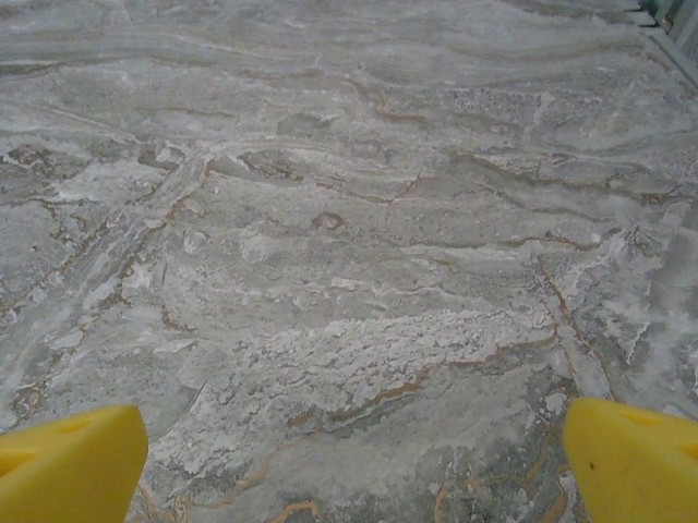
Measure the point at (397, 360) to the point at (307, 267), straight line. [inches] 2
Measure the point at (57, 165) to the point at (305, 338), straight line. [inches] 7
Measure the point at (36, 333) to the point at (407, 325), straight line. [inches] 6
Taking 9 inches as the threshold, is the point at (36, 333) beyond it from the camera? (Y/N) N
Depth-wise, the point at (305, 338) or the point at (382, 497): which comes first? point at (382, 497)
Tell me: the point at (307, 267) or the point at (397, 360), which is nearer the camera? point at (397, 360)
